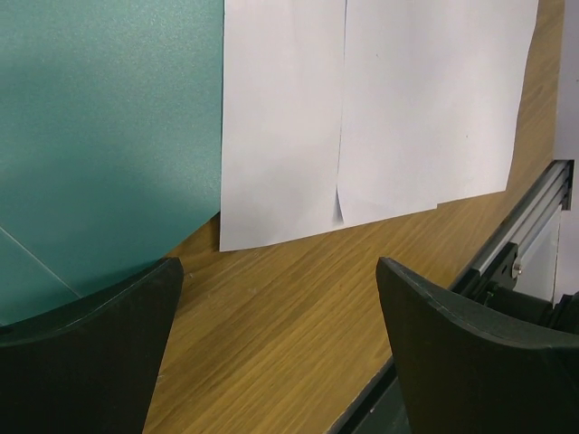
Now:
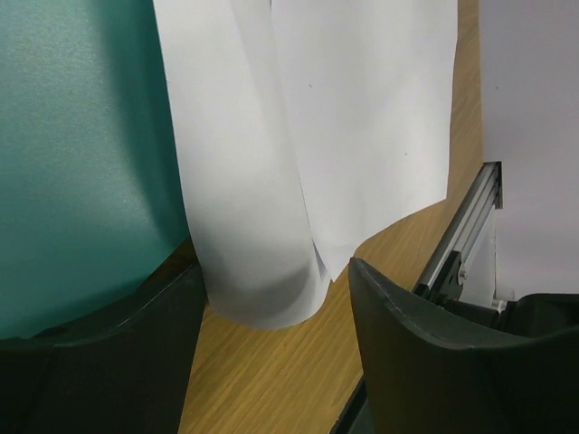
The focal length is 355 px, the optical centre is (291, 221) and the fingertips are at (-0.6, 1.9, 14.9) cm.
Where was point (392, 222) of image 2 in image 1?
[447, 200]
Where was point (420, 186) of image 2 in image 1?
[479, 171]
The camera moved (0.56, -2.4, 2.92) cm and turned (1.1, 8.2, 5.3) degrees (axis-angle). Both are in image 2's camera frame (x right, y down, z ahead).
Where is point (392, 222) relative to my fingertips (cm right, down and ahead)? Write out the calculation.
Same point in image 1: (447, 200)
Lens distortion: small
Without the rotation = (447, 200) rotated by (-1.1, -8.2, -5.3) degrees = (387, 196)
Shift in y = 196 − 222 = -26 px
Pixels from centre = 196 − 221 = -25 px
Depth = (focal length × move down − pixels from centre × move ahead) / shift = (355 × (-2.4) − (-25) × 2.92) / (-26) = (-852 − (-73)) / (-26) = -779 / (-26) = 30.0 cm
Right of the camera = (x − centre x) × depth / focal length = (392 − 291) × 30.0 / 355 = 8.5 cm
Down from the camera = (y − centre y) × depth / focal length = (222 − 221) × 30.0 / 355 = 0.1 cm
Offset = (right, down, depth) − fingertips = (8.5, 0.1, 30.0) − (-0.6, 1.9, 14.9) = (9.1, -1.8, 15.1) cm
If I closed now, would that point be between the fingertips? no
